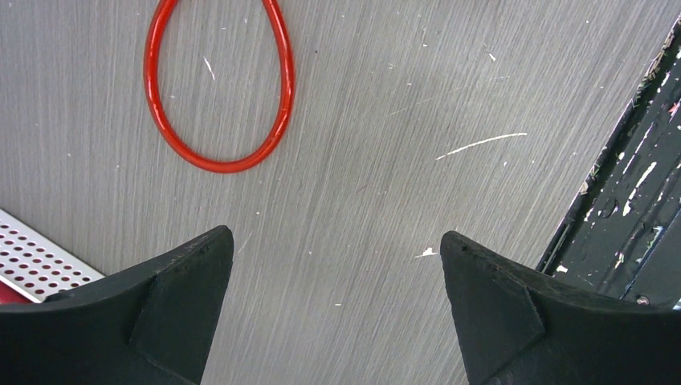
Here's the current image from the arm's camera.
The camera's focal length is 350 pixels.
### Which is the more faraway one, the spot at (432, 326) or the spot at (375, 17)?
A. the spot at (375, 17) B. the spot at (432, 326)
B.

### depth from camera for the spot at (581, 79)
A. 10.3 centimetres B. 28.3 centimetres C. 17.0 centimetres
B.

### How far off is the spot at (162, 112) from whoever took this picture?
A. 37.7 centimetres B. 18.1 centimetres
A.

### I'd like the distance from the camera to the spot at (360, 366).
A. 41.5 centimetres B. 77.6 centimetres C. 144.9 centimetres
A.

